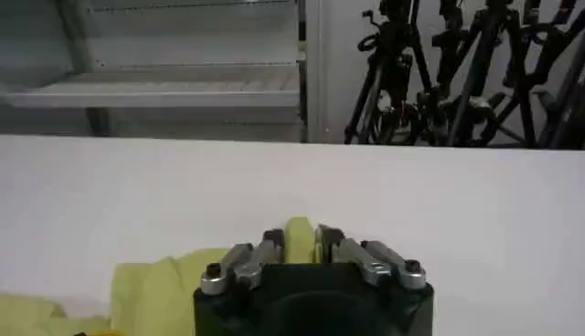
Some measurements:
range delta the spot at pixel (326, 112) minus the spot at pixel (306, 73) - 60 cm
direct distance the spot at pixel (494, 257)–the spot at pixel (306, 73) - 57 cm
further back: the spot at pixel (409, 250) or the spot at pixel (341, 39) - The spot at pixel (341, 39)
